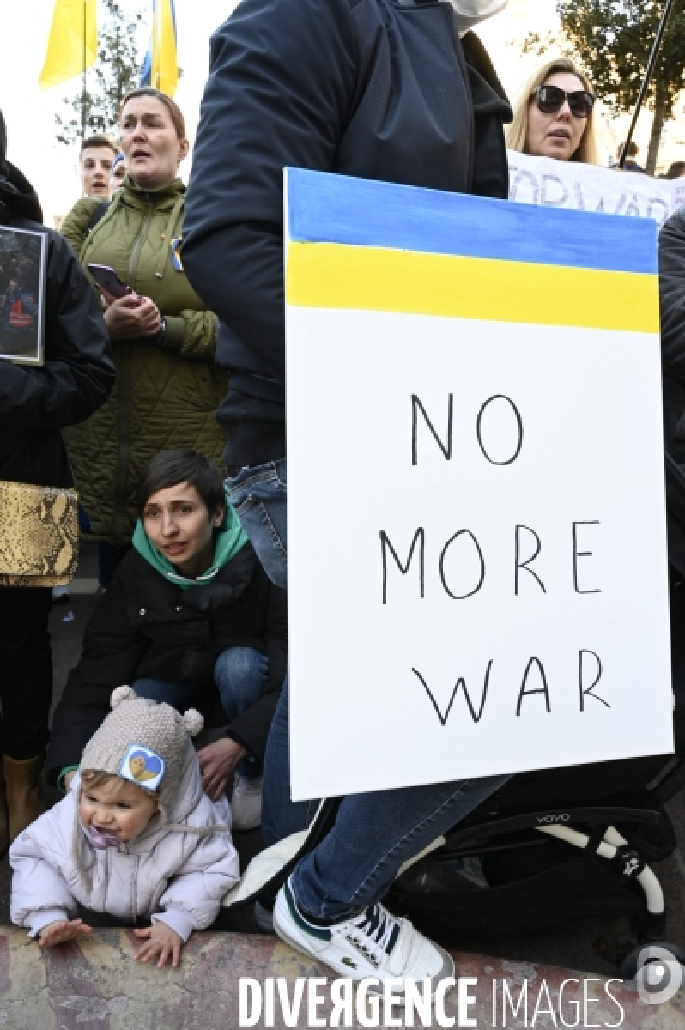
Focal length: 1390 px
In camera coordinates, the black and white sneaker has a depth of 180cm.
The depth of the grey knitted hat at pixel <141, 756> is 197cm.
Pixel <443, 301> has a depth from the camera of 151cm.
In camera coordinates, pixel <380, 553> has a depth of 149cm.
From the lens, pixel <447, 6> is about 165cm away.
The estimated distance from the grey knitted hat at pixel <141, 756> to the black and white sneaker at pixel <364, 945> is 42cm.
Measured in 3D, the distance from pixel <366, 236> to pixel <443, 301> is 11cm.
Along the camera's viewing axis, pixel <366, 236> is 148cm out.
